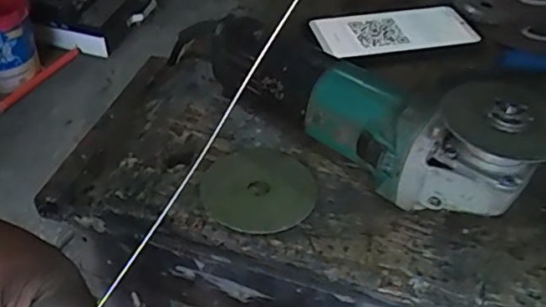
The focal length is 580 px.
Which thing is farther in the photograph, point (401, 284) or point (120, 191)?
point (120, 191)

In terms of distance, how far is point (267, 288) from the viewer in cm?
40.0

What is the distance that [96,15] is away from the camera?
1.577 m

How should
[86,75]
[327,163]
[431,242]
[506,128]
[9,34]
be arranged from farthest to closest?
[86,75] > [9,34] > [327,163] > [431,242] > [506,128]

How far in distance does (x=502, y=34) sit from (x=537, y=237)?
26.0cm

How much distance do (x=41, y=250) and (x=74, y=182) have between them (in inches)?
6.44

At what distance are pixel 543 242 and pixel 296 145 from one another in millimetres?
185

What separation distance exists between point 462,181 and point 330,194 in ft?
0.314

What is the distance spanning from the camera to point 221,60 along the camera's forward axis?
0.460 meters

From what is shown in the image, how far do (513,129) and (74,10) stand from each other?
56.97 inches

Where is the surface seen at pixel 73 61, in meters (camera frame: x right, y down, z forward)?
(-0.565, -0.261, 1.644)

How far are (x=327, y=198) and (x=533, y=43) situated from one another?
0.857ft

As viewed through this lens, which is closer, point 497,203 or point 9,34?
point 497,203

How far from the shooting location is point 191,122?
0.461 m

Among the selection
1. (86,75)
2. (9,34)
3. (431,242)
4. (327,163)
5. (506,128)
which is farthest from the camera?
(86,75)

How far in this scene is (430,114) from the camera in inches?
14.56

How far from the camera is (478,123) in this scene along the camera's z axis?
0.351 m

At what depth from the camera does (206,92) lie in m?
0.495

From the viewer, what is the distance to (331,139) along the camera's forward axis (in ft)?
1.360

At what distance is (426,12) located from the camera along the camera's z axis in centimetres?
55.2

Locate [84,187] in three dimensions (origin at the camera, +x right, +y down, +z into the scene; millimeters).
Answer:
(-138, 25, 423)

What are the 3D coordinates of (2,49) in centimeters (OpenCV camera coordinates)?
(-67.5, -25.9, 144.4)

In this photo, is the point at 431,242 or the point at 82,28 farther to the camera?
the point at 82,28
